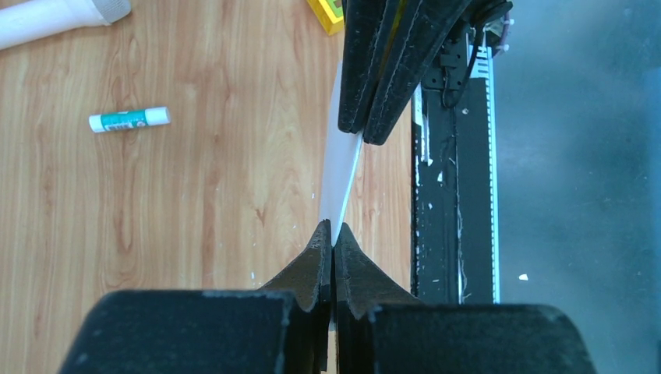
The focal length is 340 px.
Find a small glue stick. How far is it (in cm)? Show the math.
Position in the image: (154, 116)
Endpoints: (90, 124), (169, 115)
Size in the image = √((169 - 90)² + (124 - 115)²) = 80 px
Actual size ≈ 8.5 cm
Distance from the camera = focal length × actual size / size in the image = 340 × 8.5 / 80 = 36.1 cm
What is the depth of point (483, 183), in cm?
49.3
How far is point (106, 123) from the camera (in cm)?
37.9
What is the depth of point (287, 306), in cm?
3.4
